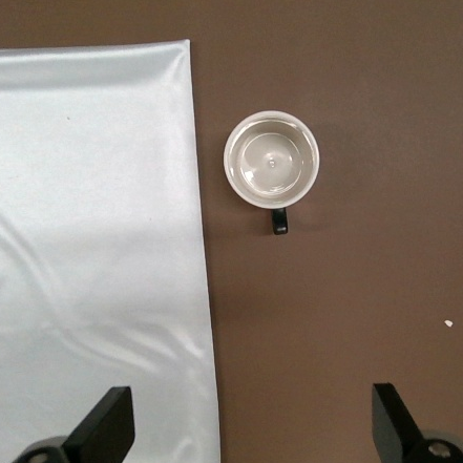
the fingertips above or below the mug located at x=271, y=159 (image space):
Below.
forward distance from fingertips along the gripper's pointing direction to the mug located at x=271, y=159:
32.4 cm.
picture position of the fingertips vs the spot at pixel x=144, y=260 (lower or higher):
Lower.
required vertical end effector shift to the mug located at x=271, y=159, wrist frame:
Up 12.1 cm.
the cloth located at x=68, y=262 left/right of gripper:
Left.
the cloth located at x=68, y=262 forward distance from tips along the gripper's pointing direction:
33.1 cm.
